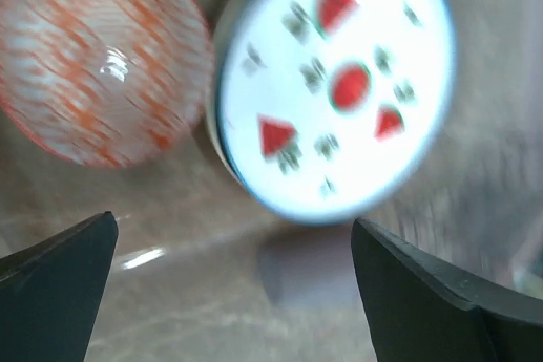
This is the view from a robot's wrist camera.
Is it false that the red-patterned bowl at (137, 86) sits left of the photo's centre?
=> no
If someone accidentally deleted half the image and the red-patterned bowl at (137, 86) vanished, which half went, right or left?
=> left
